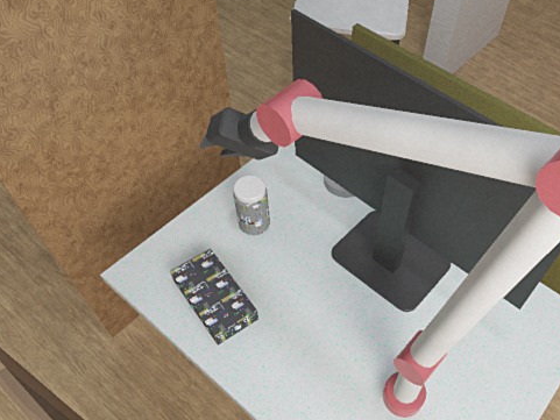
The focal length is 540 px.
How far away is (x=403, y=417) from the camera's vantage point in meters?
0.926

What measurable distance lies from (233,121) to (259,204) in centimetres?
37.4

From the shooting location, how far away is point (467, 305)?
0.588 metres

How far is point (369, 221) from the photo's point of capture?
1.184m

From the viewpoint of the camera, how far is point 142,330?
1.820 m

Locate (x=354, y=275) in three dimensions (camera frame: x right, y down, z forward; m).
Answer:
(0.155, 0.135, 1.108)

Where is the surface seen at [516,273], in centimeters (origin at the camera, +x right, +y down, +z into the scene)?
(23.0, 6.2, 50.2)

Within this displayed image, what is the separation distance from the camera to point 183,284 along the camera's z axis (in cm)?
107.4

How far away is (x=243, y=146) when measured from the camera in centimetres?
76.0

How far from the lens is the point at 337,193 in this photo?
1.237m

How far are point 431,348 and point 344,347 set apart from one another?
32.6 centimetres

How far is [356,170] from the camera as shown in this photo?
3.342ft

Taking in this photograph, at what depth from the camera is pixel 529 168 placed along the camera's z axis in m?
0.411

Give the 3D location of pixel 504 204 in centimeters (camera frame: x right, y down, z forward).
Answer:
(34.0, -1.0, 78.4)

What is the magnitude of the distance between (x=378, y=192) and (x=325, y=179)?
25.2 cm
